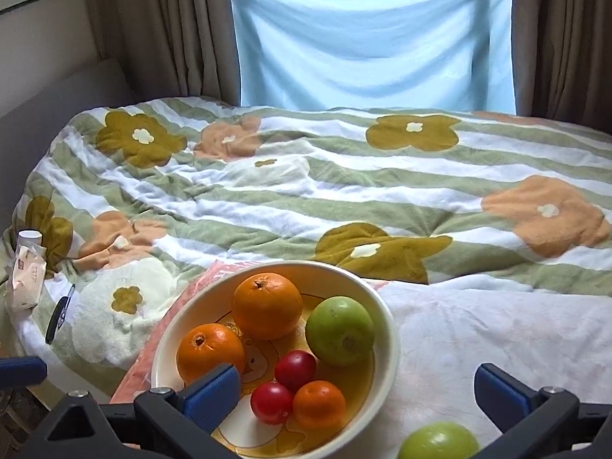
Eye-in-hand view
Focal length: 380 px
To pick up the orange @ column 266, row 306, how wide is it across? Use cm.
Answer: 5.8cm
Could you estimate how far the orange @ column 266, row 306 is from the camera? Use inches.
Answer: 11.7in
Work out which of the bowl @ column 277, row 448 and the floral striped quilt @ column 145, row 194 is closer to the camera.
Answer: the bowl
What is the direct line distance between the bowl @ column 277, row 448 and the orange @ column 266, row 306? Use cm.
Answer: 11.2cm
